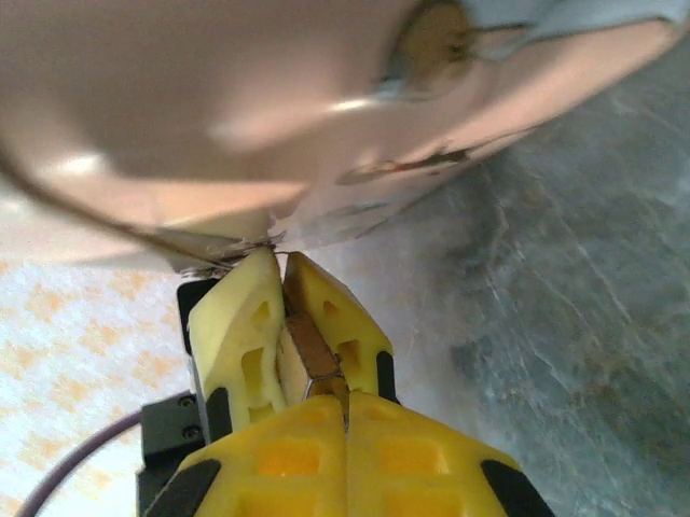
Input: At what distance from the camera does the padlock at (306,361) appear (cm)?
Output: 9.4
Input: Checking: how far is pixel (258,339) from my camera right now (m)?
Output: 0.110
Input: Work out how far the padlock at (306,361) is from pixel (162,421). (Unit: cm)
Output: 9.5
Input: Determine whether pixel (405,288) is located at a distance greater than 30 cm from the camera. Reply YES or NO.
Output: NO
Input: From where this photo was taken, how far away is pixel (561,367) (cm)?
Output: 8.8
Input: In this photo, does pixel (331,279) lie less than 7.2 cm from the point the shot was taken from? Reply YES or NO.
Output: NO
